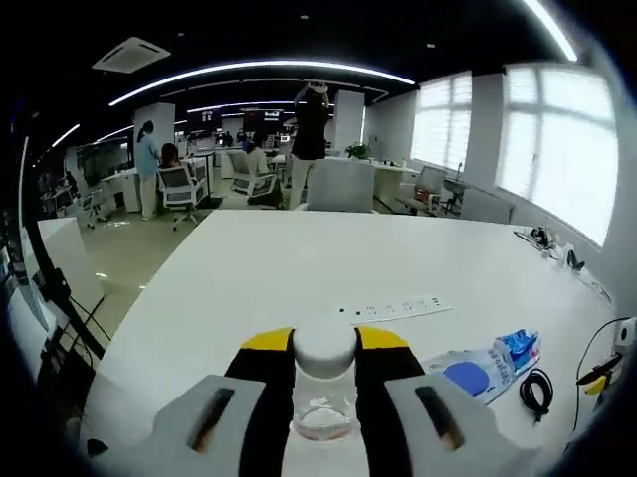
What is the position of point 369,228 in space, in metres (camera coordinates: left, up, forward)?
(-0.170, 0.030, 0.786)

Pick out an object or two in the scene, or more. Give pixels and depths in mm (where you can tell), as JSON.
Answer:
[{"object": "pouch", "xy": [476, 370], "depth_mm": 235}, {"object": "white table", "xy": [299, 269], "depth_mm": 515}, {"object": "white power strip", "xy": [390, 307], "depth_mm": 412}, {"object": "clear bottle", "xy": [323, 397]}]

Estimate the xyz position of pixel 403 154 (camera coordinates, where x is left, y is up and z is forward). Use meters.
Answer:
(-1.816, 1.884, 4.363)

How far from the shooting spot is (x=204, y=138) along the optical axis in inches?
105.95

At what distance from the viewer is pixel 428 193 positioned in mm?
2570

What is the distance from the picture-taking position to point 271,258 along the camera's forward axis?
0.548 metres

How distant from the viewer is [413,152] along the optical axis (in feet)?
12.951

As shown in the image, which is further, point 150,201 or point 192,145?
point 192,145

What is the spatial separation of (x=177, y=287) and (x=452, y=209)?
3068mm

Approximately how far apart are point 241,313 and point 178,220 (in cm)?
285.4

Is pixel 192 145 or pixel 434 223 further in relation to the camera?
pixel 192 145

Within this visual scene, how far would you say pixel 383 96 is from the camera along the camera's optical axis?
5.005 meters

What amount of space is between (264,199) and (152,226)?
183.0cm

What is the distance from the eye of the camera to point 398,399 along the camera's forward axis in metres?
0.046

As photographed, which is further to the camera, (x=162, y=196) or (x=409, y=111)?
(x=409, y=111)

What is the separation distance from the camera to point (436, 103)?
2.947m

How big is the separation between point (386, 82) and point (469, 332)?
18.323 feet

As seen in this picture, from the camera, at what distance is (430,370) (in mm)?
252
